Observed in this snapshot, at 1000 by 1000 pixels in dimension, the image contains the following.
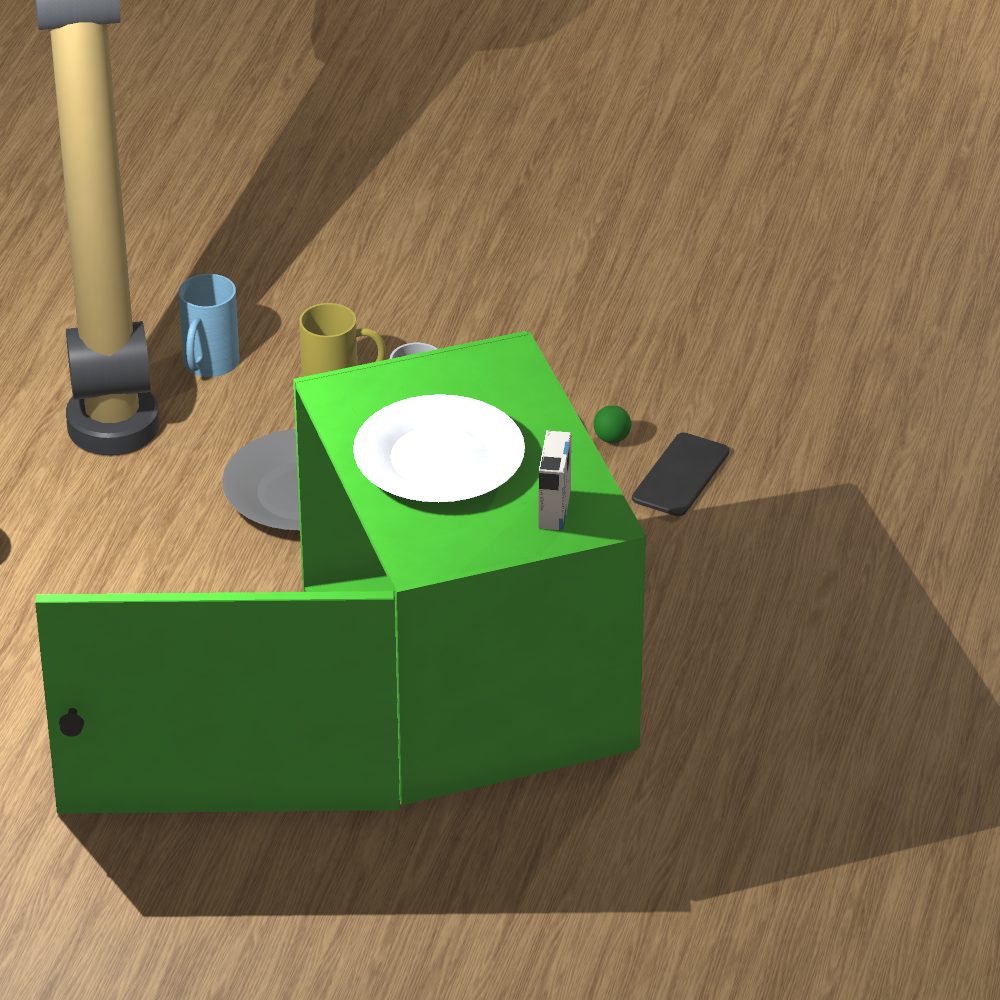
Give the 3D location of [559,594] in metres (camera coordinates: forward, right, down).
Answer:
(4.254, 0.065, 0.104)

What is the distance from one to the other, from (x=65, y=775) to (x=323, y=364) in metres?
0.79

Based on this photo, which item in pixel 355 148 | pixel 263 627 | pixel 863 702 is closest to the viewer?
pixel 263 627

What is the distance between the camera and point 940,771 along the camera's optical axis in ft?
14.49

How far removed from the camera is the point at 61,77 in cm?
458.2

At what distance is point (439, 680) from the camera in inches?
168.28

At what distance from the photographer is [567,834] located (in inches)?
170.84

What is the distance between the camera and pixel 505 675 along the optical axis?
4303mm

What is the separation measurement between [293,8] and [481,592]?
1.68 metres

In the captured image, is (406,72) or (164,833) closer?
(164,833)

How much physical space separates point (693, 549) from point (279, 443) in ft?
1.78

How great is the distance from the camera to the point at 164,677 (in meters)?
4.23

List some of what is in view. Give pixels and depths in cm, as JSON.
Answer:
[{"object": "mug", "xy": [209, 325], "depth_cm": 492.9}]

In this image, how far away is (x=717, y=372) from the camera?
4.99 m

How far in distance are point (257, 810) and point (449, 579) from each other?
38.4 cm

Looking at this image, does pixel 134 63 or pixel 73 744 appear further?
pixel 134 63

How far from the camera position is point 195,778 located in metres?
4.33

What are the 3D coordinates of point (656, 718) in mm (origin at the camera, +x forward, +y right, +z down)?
(4486, 181, 252)
